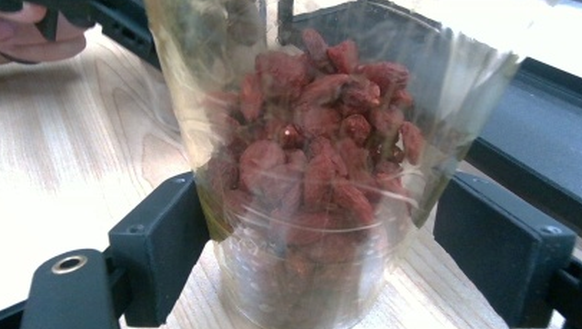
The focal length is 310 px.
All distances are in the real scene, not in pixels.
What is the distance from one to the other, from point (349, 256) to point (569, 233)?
47 mm

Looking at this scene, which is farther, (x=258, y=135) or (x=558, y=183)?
(x=558, y=183)

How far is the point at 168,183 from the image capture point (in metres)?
0.087

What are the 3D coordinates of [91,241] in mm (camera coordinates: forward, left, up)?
(161, 103, -40)

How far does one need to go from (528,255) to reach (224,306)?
0.392 feet

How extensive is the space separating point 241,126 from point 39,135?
228mm

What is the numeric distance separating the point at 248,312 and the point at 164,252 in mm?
56

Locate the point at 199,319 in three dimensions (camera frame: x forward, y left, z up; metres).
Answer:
(0.135, 0.039, -0.067)

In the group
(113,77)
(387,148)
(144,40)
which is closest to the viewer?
(387,148)

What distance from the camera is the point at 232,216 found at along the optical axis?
78 mm

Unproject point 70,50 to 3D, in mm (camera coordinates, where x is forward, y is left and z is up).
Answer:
(241, 168, 87)

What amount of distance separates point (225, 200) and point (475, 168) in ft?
0.503

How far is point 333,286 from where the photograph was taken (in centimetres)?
8.6

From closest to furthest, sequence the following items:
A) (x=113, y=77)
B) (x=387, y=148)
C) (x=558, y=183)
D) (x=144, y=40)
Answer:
(x=387, y=148) → (x=558, y=183) → (x=144, y=40) → (x=113, y=77)

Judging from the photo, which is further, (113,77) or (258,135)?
(113,77)

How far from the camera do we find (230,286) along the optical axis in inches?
4.56

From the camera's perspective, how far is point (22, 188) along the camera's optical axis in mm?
187

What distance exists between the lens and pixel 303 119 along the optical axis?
0.207 ft

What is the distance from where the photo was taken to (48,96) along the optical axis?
0.256 meters

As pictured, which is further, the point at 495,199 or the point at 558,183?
the point at 558,183

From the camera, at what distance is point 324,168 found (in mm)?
66

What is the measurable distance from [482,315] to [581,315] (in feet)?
0.317

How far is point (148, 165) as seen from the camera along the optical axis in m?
0.203
